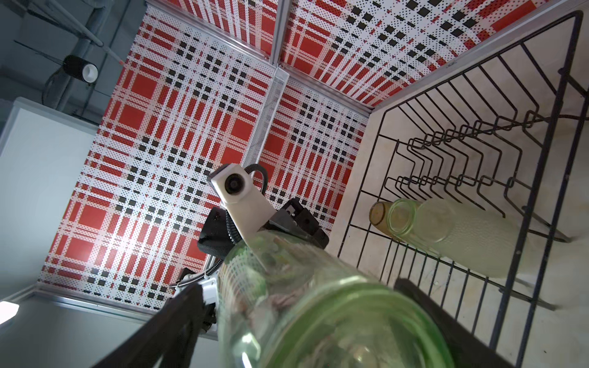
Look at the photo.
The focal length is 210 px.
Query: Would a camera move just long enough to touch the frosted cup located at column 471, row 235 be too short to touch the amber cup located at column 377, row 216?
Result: yes
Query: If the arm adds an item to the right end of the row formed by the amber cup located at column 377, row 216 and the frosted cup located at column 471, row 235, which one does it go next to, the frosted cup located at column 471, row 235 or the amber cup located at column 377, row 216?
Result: the frosted cup
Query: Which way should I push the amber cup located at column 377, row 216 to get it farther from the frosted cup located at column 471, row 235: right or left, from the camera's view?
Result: left
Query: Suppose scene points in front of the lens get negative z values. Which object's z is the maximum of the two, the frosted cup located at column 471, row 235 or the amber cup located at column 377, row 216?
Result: the frosted cup
